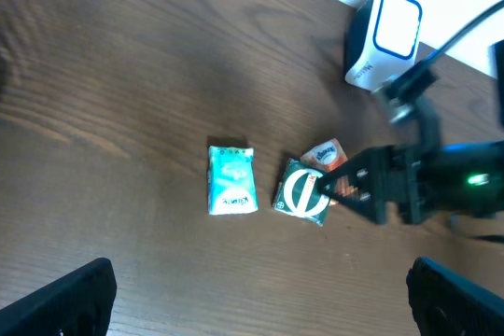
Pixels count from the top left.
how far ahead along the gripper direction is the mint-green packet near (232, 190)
Approx. 21.7 cm

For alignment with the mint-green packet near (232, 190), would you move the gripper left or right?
Left

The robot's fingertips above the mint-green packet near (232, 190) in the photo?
No

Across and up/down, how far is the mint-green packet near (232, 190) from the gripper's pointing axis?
Left 2.9 cm / down 9.6 cm

